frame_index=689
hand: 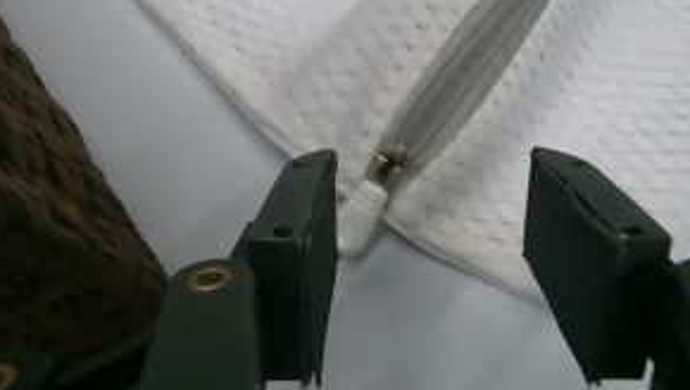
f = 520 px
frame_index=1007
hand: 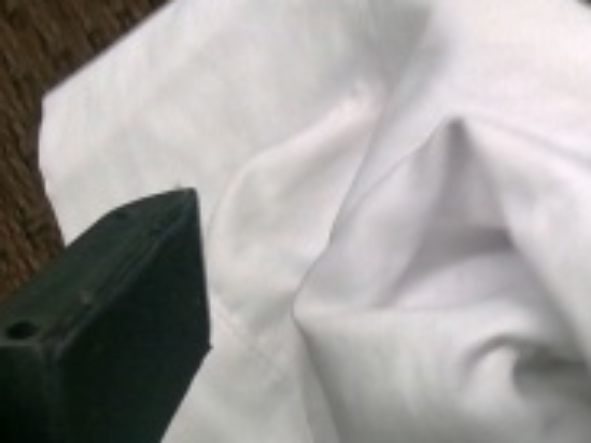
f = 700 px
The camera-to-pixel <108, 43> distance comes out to 22.1 centimetres.
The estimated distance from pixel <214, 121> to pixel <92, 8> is 6.4 centimetres.
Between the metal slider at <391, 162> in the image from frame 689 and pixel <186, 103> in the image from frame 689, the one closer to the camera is the metal slider at <391, 162> in the image from frame 689.
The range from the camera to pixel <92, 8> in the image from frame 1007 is 22.7 centimetres.
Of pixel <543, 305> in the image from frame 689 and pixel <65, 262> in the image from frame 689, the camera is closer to pixel <65, 262> in the image from frame 689.
